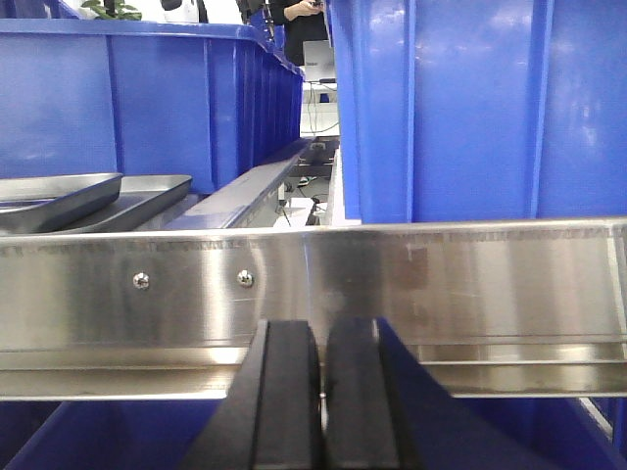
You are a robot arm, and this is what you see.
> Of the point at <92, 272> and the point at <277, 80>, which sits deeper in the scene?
point at <277, 80>
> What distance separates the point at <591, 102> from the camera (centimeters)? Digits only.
26.5
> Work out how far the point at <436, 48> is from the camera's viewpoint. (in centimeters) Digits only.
26.2
